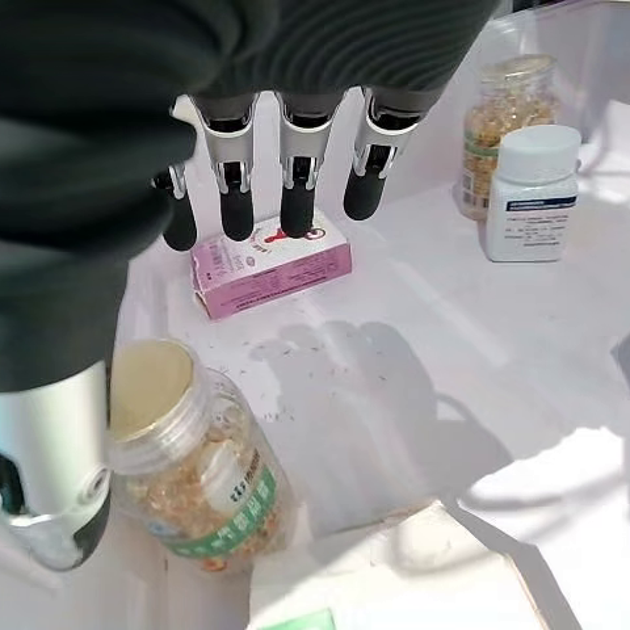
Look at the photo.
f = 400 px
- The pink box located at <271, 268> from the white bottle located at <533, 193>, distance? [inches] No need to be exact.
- approx 6 in
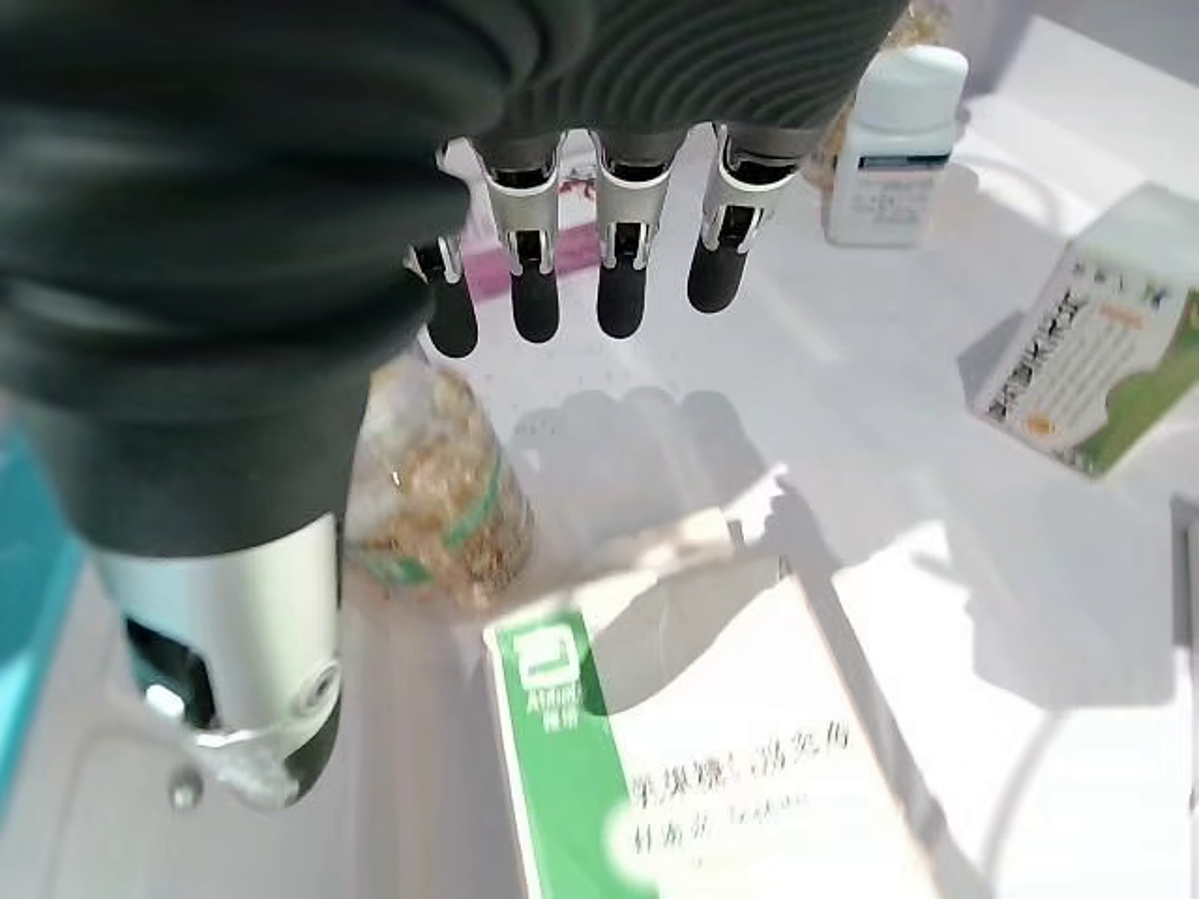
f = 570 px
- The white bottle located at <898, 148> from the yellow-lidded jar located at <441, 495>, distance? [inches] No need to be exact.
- approx 9 in
